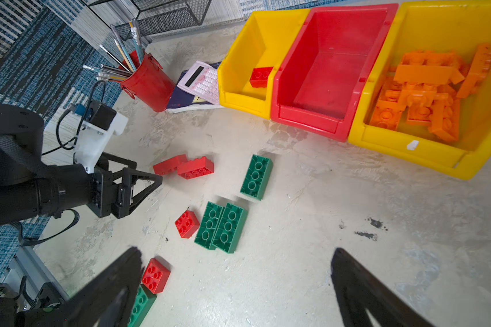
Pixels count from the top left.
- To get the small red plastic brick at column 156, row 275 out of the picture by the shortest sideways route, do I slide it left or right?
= left
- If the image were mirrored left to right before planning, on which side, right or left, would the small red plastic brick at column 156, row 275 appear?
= right
